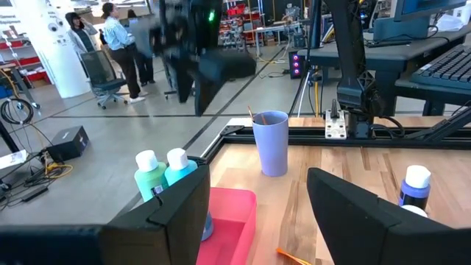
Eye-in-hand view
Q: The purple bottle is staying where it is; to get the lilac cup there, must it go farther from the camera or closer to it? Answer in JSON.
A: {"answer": "closer"}
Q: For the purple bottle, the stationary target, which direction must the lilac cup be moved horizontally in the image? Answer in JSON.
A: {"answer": "right"}
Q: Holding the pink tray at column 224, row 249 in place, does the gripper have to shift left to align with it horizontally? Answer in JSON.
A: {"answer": true}
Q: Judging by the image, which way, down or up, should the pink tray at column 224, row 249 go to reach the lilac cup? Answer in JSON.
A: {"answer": "up"}
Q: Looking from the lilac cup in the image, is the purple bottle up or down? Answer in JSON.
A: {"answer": "down"}
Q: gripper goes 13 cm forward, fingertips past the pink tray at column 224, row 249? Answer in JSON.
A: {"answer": false}
